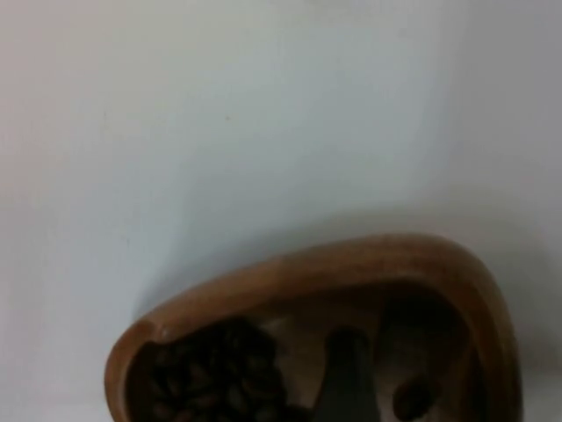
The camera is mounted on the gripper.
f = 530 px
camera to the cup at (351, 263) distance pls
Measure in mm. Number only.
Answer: 125
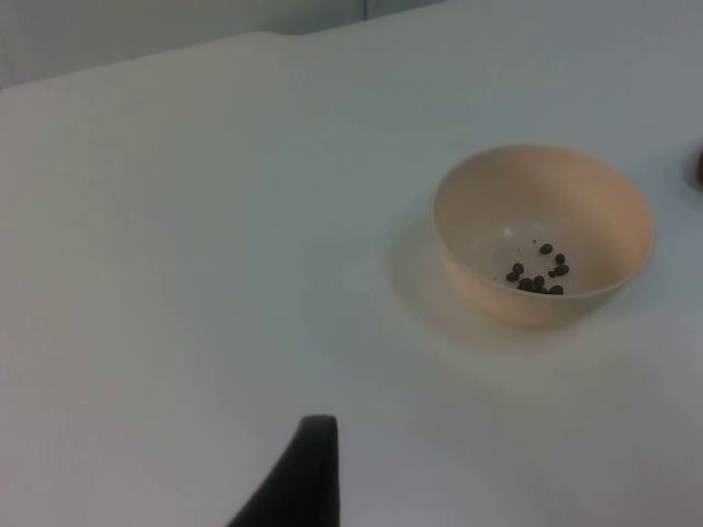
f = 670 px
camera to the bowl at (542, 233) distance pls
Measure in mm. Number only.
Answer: 528
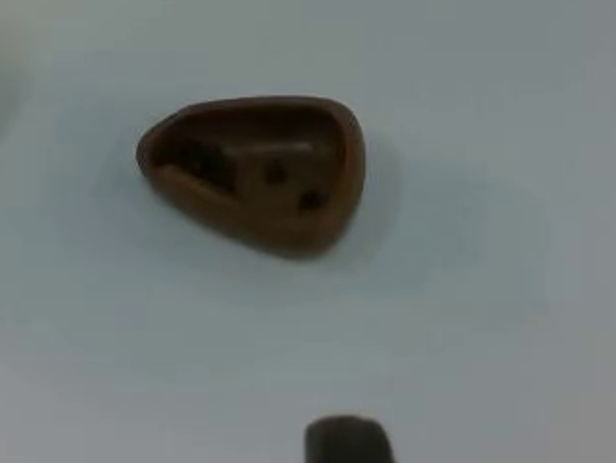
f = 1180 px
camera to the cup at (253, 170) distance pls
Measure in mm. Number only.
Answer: 486
